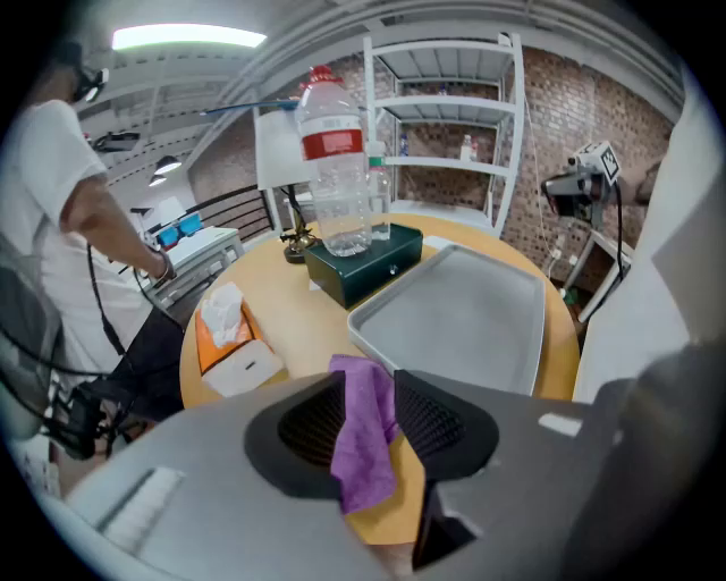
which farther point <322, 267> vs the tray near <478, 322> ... Point <322, 267>.
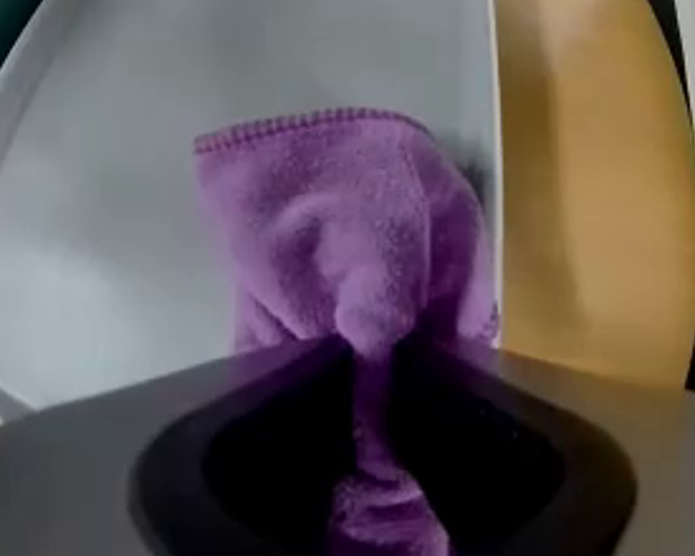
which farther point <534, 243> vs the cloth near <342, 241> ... Point <534, 243>.
